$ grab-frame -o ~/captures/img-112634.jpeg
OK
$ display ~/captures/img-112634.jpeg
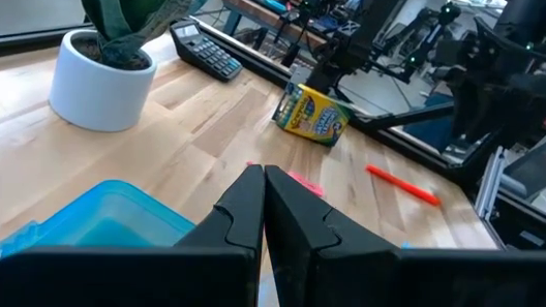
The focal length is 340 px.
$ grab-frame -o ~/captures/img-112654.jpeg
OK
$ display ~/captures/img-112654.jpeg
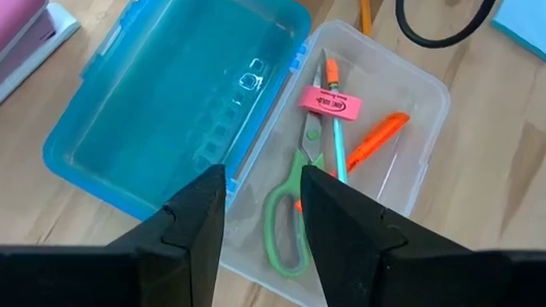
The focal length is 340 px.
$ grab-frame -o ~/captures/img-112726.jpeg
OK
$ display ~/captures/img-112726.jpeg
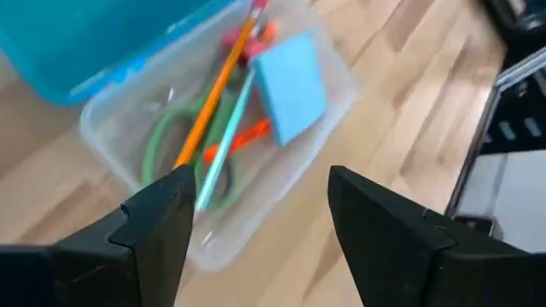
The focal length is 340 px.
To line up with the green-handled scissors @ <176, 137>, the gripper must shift left.
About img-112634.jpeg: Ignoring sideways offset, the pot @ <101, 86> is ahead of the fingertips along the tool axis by 8.8 inches.
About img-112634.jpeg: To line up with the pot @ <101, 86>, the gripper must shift left.
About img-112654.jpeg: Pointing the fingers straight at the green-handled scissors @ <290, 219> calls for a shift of 1.4 inches to the right and 4.8 inches down.
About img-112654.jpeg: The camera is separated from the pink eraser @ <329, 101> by 11.6 inches.
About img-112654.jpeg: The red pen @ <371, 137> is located 8.8 inches from the end effector's fingertips.
